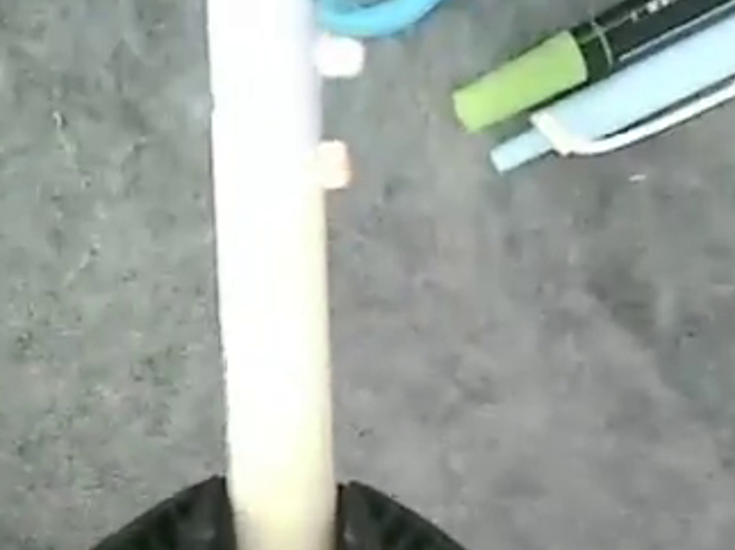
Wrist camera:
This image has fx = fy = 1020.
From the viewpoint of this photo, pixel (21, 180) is 21 cm away.
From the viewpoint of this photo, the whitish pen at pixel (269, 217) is 12 cm away.
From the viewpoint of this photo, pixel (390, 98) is 21 cm away.
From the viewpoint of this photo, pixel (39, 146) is 21 cm away.
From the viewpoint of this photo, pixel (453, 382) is 23 cm away.
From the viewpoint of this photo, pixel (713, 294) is 23 cm away.
